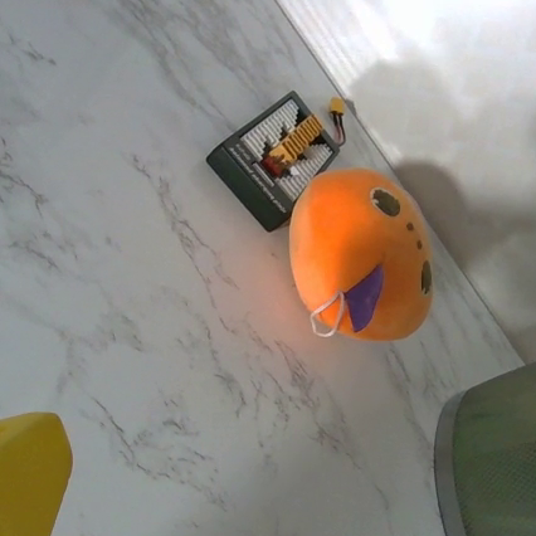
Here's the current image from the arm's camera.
**Question:** What's the forward offset of the orange plush toy near (362,253) from the fingertips along the tool axis (centimeters)?
**Answer:** 18.9

**Question:** In which direction and by how much should the end effector translate sideways to align with the orange plush toy near (362,253) (centimeters)? Count right as positive.
**Answer:** 2.6

